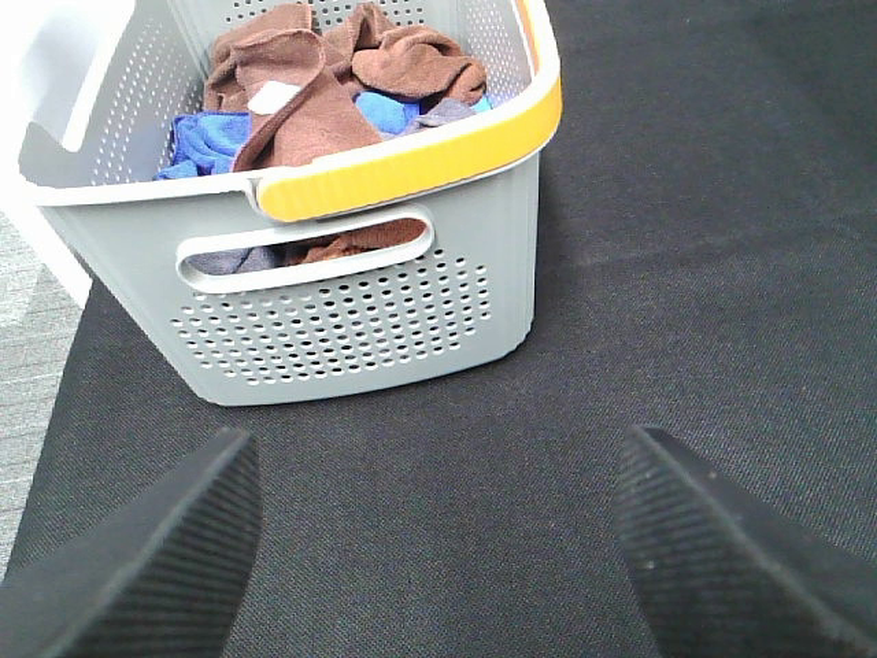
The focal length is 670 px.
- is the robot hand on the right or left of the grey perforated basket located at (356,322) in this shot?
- right
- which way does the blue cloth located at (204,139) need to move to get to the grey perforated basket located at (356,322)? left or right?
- right
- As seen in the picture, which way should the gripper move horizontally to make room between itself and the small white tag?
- right
